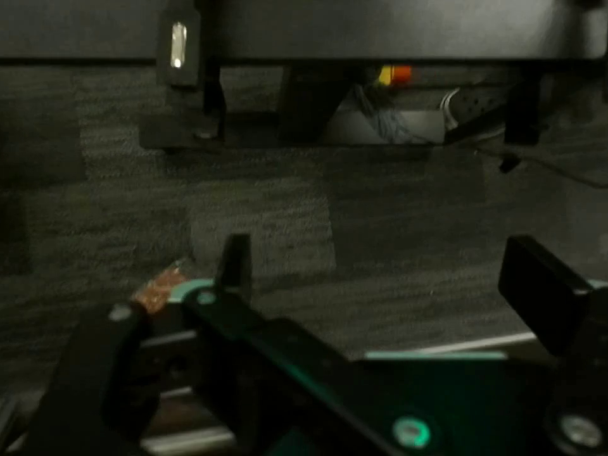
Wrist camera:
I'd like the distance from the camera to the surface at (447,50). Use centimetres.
About 30.2 centimetres
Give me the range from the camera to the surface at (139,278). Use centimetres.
About 108.2 centimetres
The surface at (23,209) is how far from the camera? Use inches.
About 41.2 inches
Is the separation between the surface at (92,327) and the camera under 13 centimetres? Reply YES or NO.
YES
